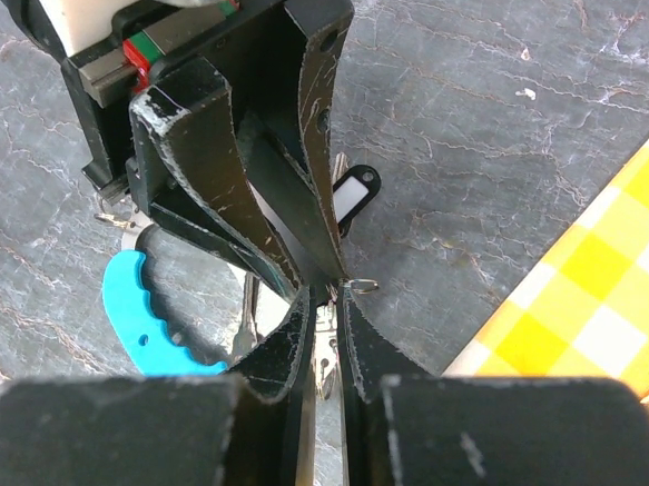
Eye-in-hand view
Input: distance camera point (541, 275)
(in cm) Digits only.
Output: 21.5
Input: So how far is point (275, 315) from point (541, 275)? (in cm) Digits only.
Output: 14.2
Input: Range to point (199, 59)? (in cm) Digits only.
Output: 10.2
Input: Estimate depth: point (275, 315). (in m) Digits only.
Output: 0.245
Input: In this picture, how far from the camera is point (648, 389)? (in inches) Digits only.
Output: 7.8
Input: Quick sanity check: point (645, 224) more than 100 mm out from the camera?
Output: yep
